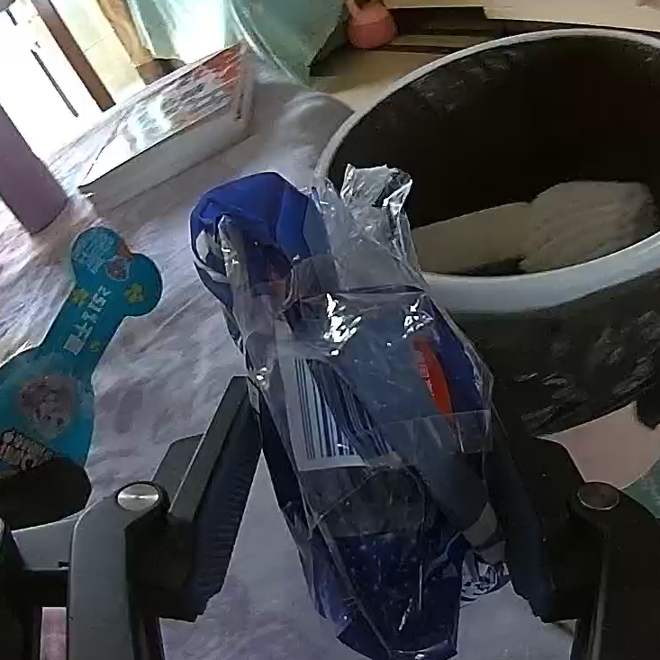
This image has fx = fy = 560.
<question>depth check: moving the blue plastic wrapper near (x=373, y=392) to the trash bin near (x=508, y=119), does it go closer to the camera or farther from it?</question>
<answer>farther</answer>
<question>Quick check: is the blue plastic wrapper too wide for fingers that open to 6 cm? (Y/N)</question>
<answer>N</answer>
<question>To put the trash bin near (x=508, y=119) at the blue plastic wrapper, which way in the frame must it move? Answer with up or down.</question>
<answer>down</answer>
